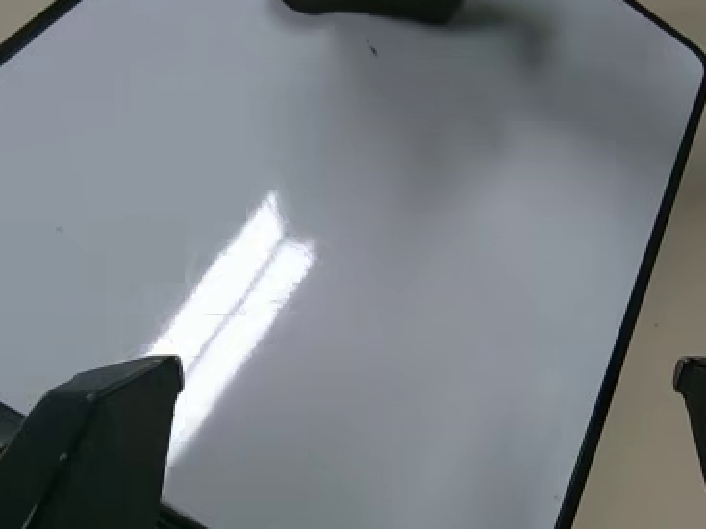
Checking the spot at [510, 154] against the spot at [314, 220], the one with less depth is the spot at [314, 220].
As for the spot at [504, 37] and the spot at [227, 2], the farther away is the spot at [504, 37].
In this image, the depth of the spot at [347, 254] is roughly 0.21 m.
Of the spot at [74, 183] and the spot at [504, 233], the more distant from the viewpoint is the spot at [504, 233].
